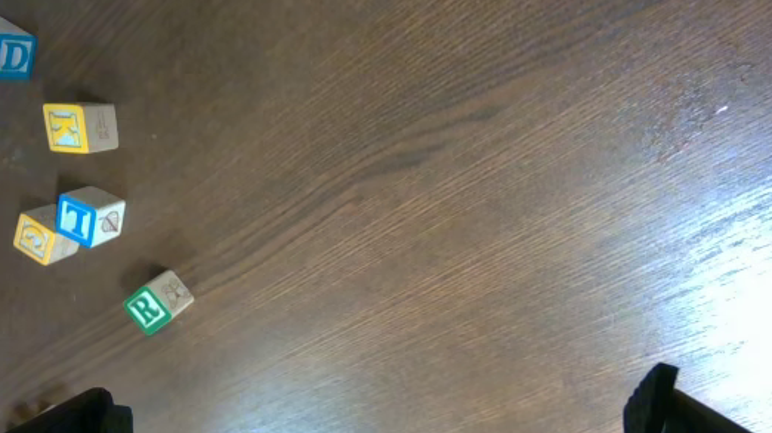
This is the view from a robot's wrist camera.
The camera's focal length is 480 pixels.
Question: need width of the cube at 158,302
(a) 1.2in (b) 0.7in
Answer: a

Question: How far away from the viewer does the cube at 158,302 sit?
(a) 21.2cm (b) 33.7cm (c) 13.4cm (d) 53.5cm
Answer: b

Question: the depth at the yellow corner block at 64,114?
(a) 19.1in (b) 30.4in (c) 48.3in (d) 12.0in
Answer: d

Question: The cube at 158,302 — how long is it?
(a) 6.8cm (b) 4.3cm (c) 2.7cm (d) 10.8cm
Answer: b

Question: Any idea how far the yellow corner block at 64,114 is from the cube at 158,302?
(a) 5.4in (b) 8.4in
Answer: a

